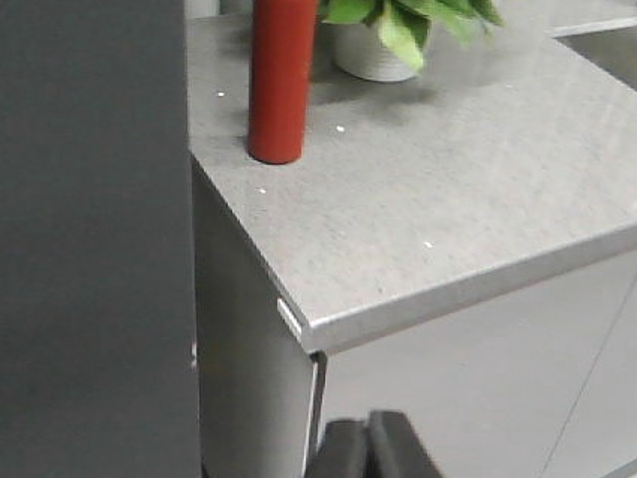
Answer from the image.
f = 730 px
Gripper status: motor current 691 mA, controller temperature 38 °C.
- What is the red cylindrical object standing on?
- The red cylindrical object is standing on the speckled grey countertop.
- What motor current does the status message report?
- 691 mA
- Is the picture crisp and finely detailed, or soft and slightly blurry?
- Soft and slightly blurry
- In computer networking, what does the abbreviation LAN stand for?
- Local area network
- What is the depth separation between the spot at pixel (18,51) and the spot at pixel (339,402), the farther of the two? In cm, please. Return JSON.
- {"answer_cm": 37.8}
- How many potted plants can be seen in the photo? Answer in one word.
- One
